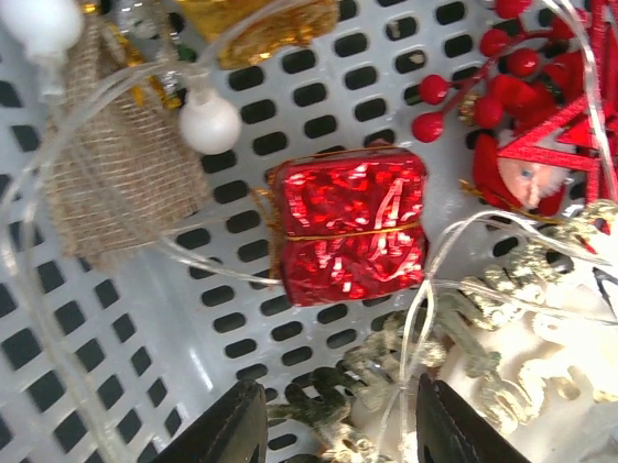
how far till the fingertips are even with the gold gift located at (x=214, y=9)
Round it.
around 1 in
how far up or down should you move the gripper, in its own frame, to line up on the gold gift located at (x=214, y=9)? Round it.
3 in up
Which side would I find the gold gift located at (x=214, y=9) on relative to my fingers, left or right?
left
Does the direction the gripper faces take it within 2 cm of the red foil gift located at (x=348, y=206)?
no
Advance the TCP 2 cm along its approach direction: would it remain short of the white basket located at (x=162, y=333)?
yes
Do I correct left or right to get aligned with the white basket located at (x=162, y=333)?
left
